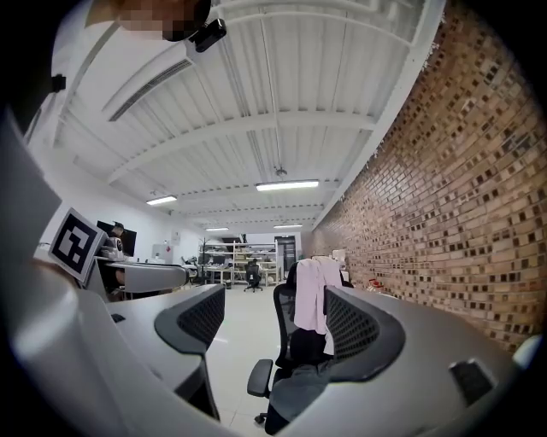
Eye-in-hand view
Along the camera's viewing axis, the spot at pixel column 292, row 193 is 355 centimeters out.
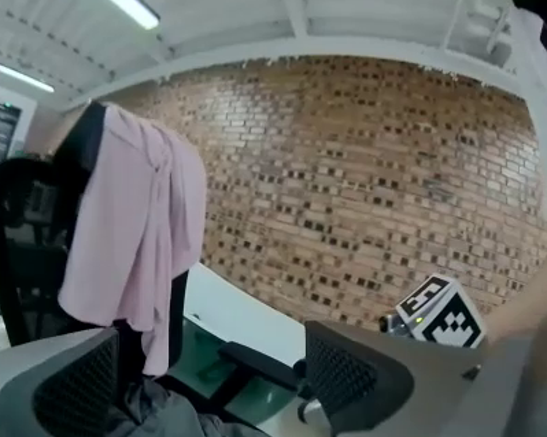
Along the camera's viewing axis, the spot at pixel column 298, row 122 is 144 centimeters out.
